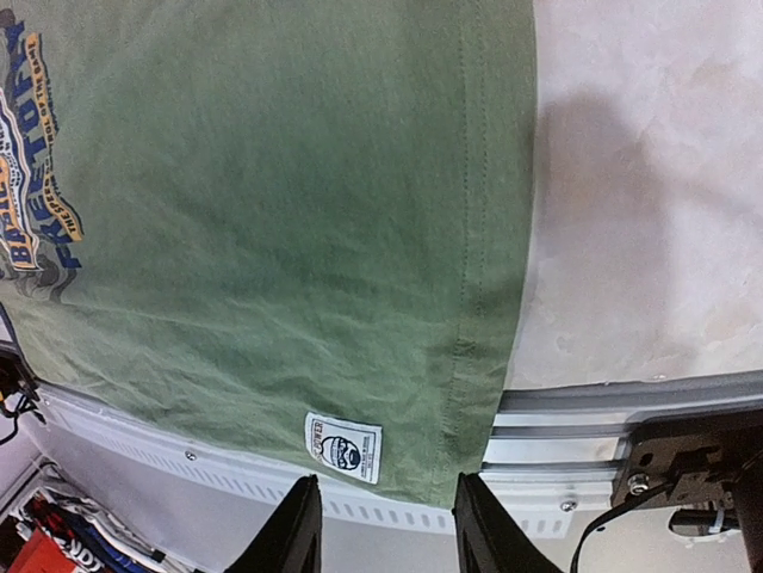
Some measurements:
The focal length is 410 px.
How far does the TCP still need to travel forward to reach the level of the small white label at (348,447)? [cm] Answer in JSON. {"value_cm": 8.6}
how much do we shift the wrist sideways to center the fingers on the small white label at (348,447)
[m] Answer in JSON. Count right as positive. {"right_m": -0.019}
